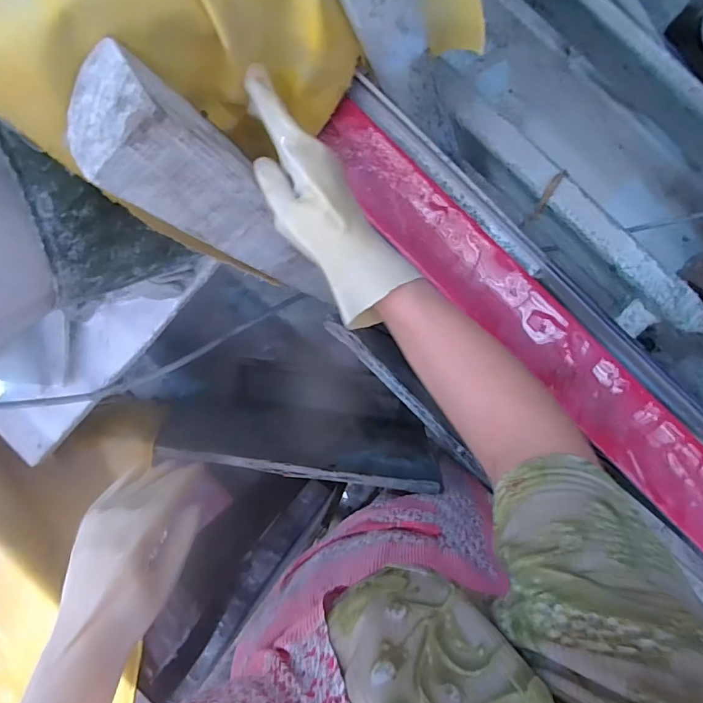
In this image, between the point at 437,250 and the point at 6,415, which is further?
the point at 6,415

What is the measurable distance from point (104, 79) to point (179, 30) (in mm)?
72

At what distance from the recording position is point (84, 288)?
391 mm

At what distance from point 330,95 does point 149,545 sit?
402 millimetres

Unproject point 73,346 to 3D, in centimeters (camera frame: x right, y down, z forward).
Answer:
(-32.9, -0.3, 56.3)

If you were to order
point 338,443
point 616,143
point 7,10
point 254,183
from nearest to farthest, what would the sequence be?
point 7,10 < point 254,183 < point 338,443 < point 616,143

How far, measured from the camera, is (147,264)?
17.03 inches

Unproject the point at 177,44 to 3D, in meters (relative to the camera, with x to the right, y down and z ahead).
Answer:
(-0.122, -0.212, 0.347)

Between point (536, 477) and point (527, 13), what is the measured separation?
1277mm

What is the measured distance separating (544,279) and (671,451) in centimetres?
19.8

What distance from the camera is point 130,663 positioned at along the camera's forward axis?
0.49 m

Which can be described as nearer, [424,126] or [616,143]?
[424,126]

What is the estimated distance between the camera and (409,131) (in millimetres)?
464

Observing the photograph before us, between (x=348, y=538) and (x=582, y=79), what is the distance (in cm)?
118.1

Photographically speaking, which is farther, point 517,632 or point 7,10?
point 7,10

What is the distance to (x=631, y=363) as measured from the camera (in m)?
0.46

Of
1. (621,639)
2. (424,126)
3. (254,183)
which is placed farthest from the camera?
(424,126)

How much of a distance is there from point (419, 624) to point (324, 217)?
0.27m

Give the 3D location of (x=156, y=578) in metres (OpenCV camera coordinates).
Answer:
(-0.143, 0.169, 0.339)

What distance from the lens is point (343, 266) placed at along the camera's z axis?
1.133 ft

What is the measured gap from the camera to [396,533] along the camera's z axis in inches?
18.50

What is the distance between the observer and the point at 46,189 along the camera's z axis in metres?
0.33

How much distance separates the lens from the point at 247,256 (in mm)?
461
